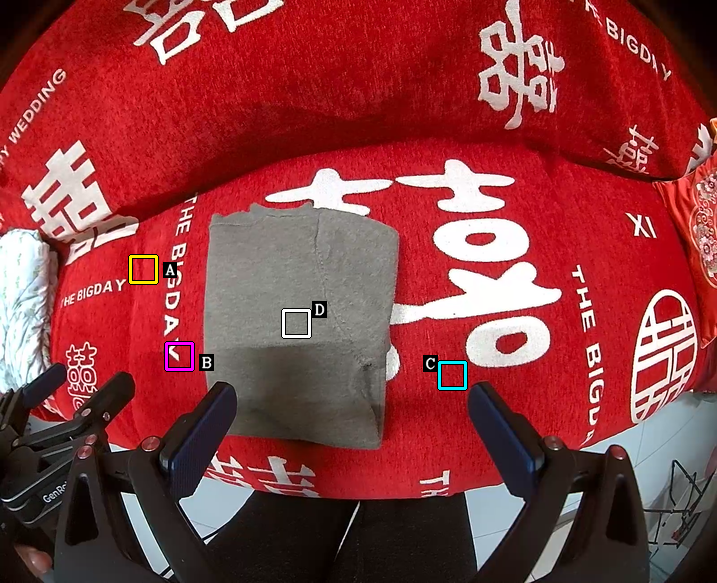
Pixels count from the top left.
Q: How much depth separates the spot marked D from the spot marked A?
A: 11.4 cm
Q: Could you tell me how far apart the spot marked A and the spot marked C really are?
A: 54.6 cm
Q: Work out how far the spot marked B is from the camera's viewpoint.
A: 35.1 cm
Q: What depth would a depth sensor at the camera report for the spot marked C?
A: 30.8 cm
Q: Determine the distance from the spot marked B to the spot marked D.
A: 21.1 cm
